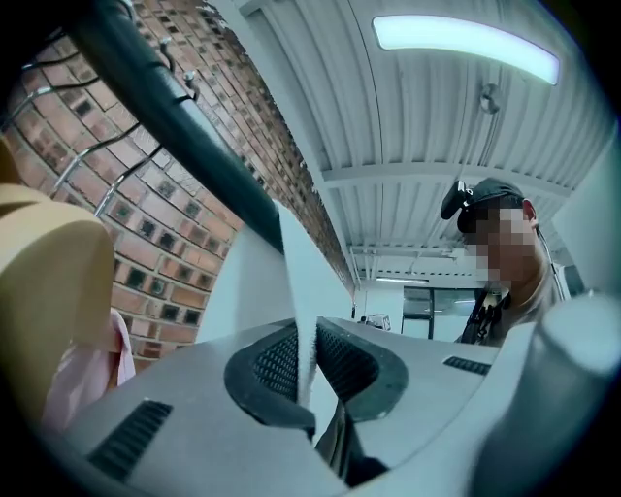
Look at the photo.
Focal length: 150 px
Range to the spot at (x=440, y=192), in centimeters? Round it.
approximately 138 centimeters
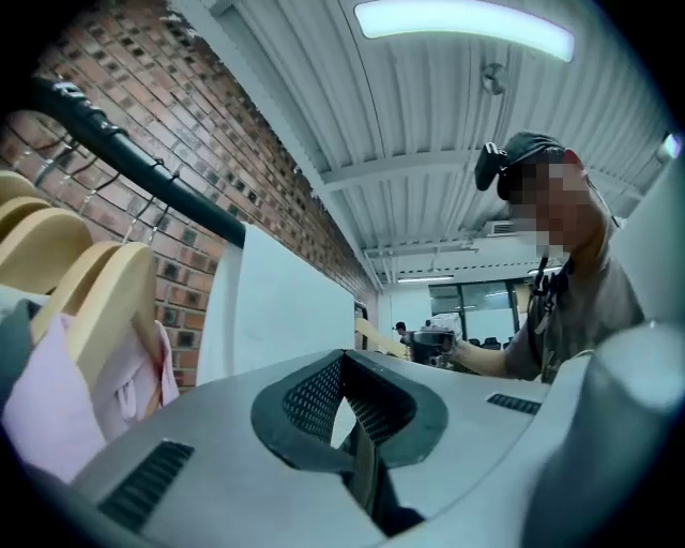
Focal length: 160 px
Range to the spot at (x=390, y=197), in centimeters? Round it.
approximately 185 centimeters
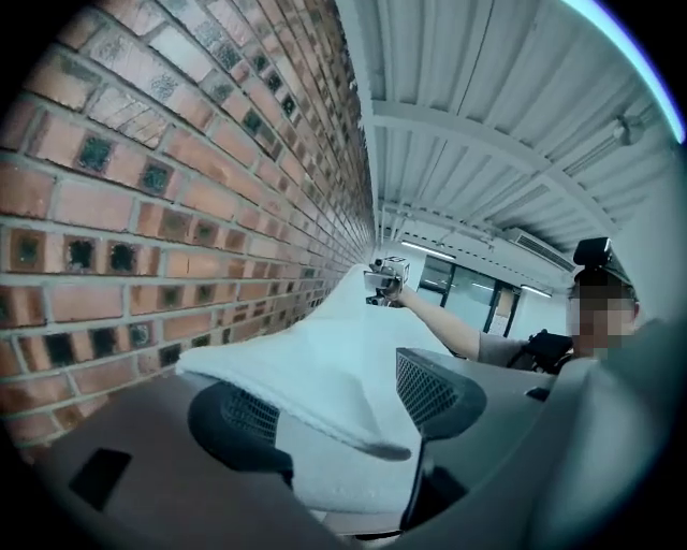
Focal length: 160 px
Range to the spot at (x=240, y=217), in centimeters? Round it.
approximately 31 centimeters
